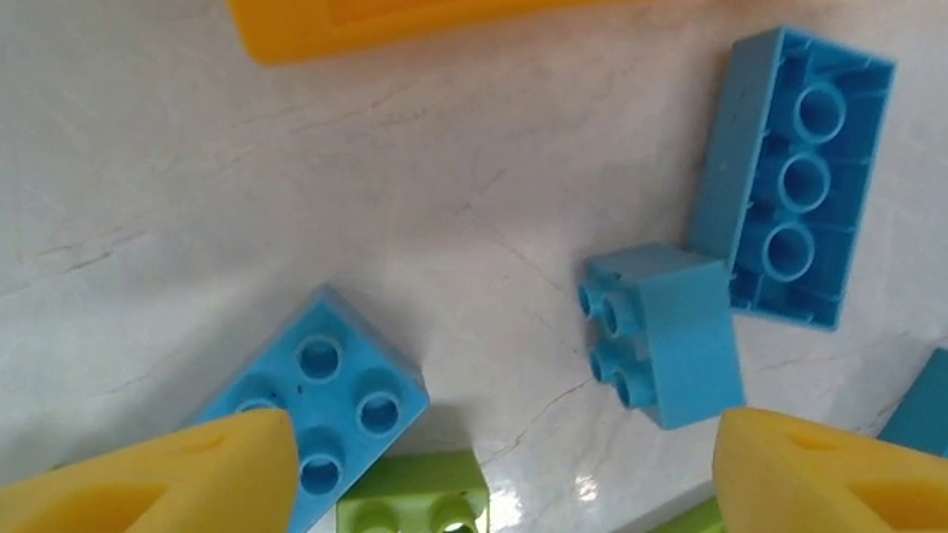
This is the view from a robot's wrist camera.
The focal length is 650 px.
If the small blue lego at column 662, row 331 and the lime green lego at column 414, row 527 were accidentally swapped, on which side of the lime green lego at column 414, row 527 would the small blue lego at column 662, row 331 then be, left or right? Left
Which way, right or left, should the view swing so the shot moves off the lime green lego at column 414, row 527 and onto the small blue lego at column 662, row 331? Right
